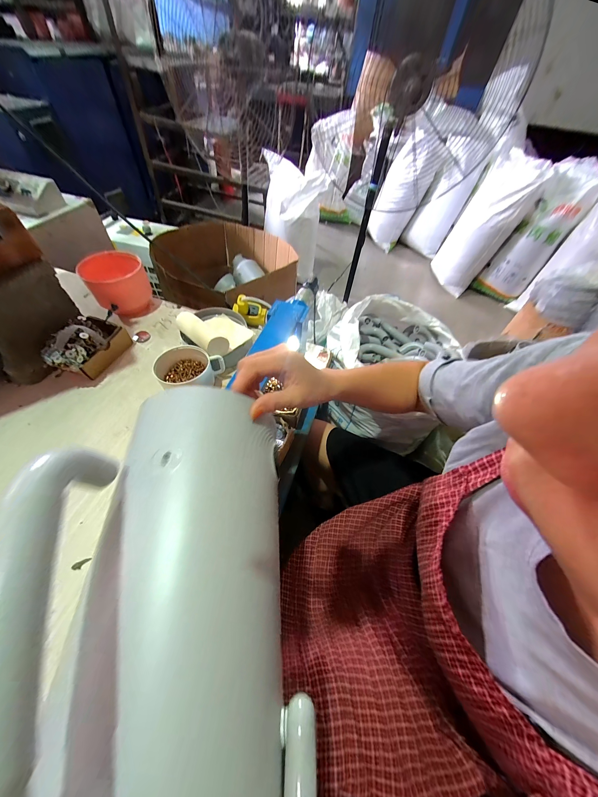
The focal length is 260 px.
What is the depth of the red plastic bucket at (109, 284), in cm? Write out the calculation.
Opposite edges: (76, 273), (146, 273)
True size: about 19.2 cm
Size in the image = 146 - 76 = 70 px
Distance = focal length * true size / size in the image = 260 * 19.2 / 70 = 71.3 cm
